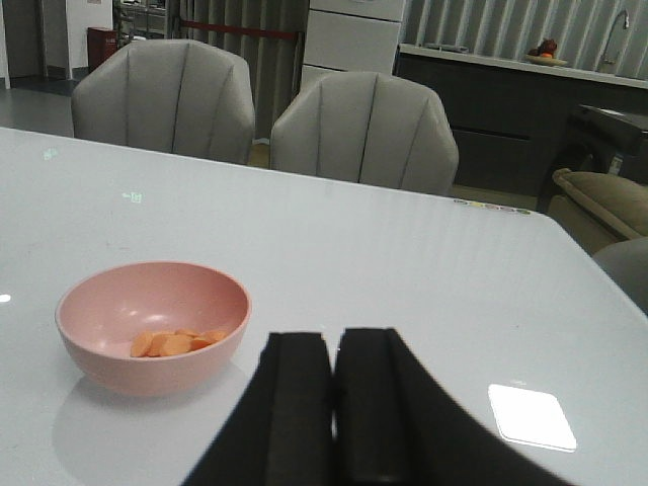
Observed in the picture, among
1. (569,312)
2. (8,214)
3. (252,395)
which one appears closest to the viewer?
(252,395)

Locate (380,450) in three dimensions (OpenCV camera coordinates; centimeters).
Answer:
(0.9, 3.6, 8.2)

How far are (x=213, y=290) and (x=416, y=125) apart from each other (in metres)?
0.913

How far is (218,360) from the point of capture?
340 mm

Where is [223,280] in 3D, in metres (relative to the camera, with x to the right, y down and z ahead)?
(-0.089, 0.041, 0.419)

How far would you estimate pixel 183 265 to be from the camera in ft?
1.399

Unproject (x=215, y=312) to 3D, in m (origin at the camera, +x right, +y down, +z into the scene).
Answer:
(-0.095, 0.067, 0.418)

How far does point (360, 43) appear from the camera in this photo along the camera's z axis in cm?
257.8

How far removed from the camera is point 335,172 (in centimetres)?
127.8

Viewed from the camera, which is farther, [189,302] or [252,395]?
[189,302]

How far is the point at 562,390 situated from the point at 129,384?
350mm

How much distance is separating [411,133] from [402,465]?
119.7cm

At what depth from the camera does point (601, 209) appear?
51.03 inches

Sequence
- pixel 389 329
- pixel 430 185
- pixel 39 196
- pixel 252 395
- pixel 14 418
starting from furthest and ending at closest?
pixel 430 185
pixel 39 196
pixel 14 418
pixel 389 329
pixel 252 395

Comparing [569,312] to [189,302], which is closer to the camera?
[189,302]

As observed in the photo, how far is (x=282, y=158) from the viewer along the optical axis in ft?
3.945

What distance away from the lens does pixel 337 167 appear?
127.6 cm

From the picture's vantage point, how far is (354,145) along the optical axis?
127.1cm

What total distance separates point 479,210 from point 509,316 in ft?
1.143

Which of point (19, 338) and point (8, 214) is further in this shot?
point (8, 214)

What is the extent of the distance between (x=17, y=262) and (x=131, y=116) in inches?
33.93

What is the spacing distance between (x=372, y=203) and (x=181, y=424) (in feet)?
1.782

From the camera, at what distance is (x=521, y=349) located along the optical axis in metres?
0.481
